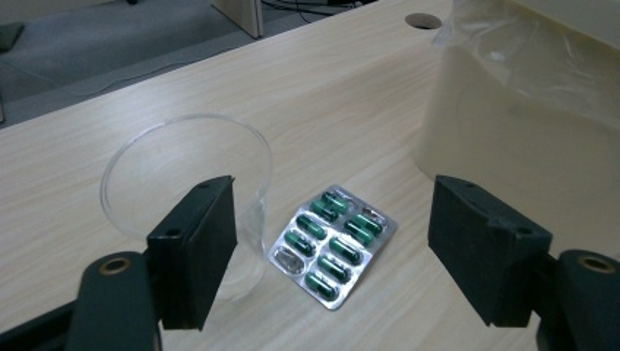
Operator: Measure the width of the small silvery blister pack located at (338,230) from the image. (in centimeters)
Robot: 5.9 centimeters
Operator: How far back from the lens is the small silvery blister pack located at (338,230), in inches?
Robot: 8.6 inches
